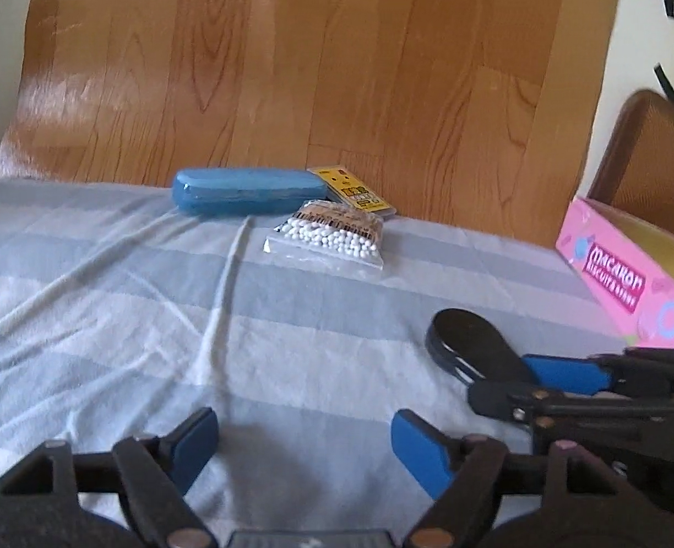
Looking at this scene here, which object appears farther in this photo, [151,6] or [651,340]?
[151,6]

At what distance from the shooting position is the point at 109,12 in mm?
364

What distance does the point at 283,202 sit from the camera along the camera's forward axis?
35.4 centimetres

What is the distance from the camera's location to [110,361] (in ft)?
0.546

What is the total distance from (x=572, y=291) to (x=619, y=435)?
0.886 ft

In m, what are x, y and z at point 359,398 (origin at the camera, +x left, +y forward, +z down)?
(-0.011, 0.180, 0.056)

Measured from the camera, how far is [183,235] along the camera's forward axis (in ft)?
0.954

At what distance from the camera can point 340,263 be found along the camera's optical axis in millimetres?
292

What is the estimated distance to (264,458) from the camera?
0.142 metres

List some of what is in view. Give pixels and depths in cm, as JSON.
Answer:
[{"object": "striped sheet", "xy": [52, 301], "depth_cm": 19.3}]

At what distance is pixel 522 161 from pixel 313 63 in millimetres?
274

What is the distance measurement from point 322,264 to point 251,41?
28.9 cm

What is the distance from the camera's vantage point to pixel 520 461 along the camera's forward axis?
0.272ft

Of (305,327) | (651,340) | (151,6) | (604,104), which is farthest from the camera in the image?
(604,104)

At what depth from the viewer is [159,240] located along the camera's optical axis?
279mm

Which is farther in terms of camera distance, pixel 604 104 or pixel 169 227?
pixel 604 104

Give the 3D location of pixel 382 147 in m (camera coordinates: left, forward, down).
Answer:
(-0.053, 0.455, -0.146)

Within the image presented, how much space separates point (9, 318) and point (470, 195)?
475 mm
